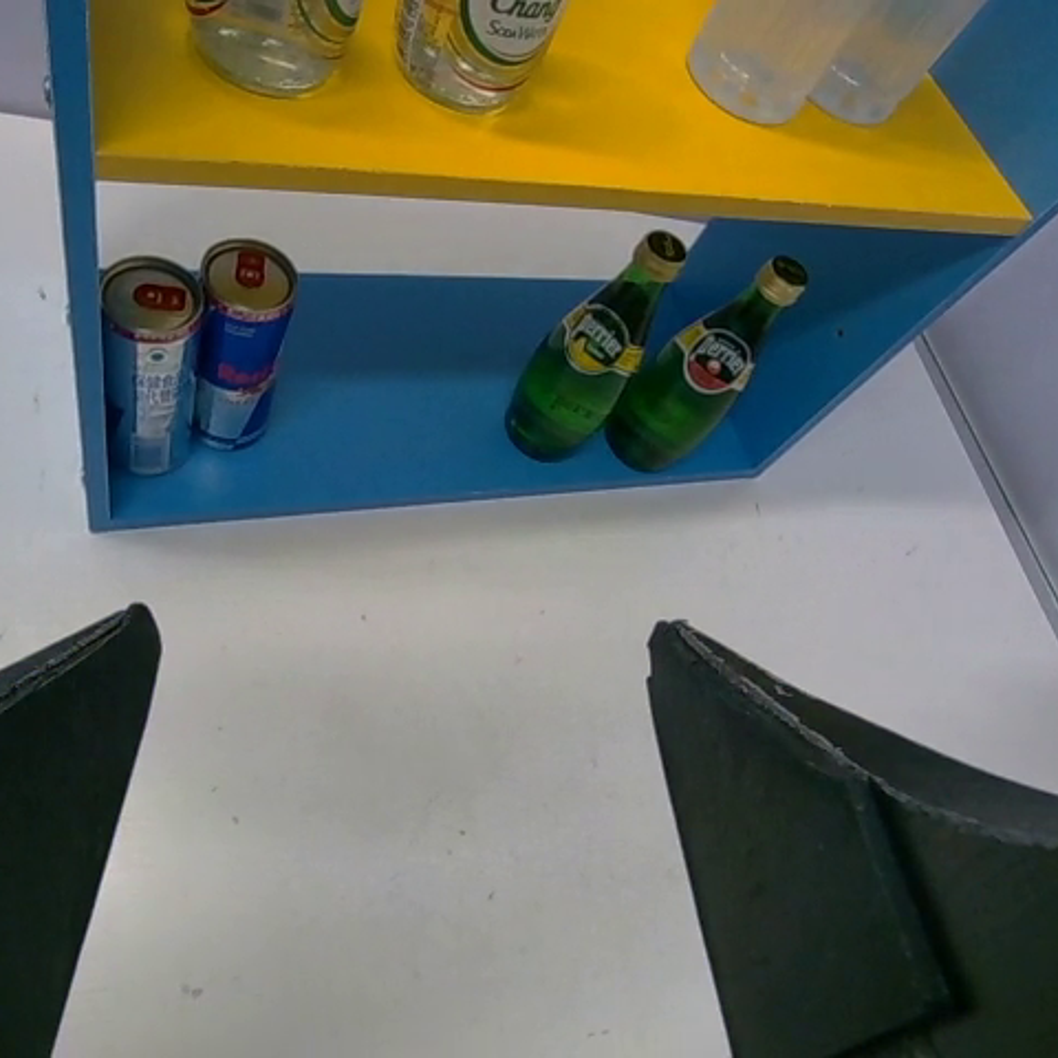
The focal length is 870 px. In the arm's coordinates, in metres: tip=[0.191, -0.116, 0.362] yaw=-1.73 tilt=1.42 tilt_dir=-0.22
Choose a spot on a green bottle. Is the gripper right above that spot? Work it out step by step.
Green bottle: at (574, 380)
Going straight down, the gripper lands at: (204, 898)
Offset right in the image ≈ 0.180 m
Offset up in the image ≈ 0.306 m
Image right, in the arm's axes = (cos(yaw), sin(yaw)) = (cos(-1.73), sin(-1.73)) = (-0.159, -0.987)
Image up, in the arm's axes = (-sin(yaw), cos(yaw)) = (0.987, -0.159)
Move = offset right × image right + offset up × image up = 0.180 × (-0.159, -0.987) + 0.306 × (0.987, -0.159) = (0.273, -0.226) m
Target = tip + move = (0.191, -0.116) + (0.273, -0.226) = (0.464, -0.342) m
Distance to move = √(0.273² + (-0.226)²) = 0.354 m
Lined up (within 0.02 m)? 0.354 ≥ 0.02, so no
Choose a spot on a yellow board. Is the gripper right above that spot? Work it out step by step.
Yellow board: at (611, 131)
Going straight down, the gripper lands at: (204, 898)
Offset right in the image ≈ 0.113 m
Offset up in the image ≈ 0.296 m
Image right, in the arm's axes = (cos(yaw), sin(yaw)) = (cos(-1.73), sin(-1.73)) = (-0.159, -0.987)
Image up, in the arm's axes = (-sin(yaw), cos(yaw)) = (0.987, -0.159)
Move = offset right × image right + offset up × image up = 0.113 × (-0.159, -0.987) + 0.296 × (0.987, -0.159) = (0.274, -0.159) m
Target = tip + move = (0.191, -0.116) + (0.274, -0.159) = (0.465, -0.275) m
Distance to move = √(0.274² + (-0.159)²) = 0.317 m
Lined up (within 0.02 m)? 0.317 ≥ 0.02, so no
